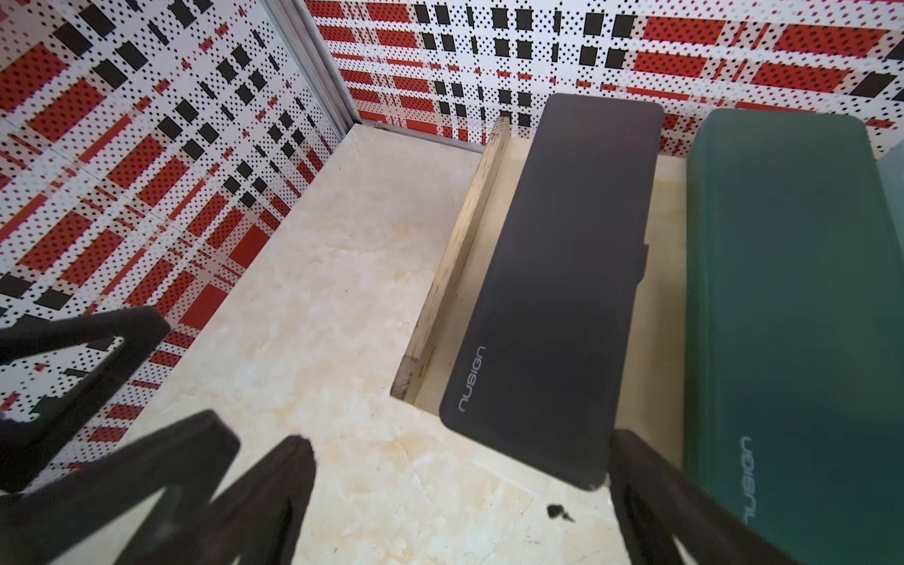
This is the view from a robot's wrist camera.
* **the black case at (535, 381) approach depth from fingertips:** 4 cm
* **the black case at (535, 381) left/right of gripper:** Right
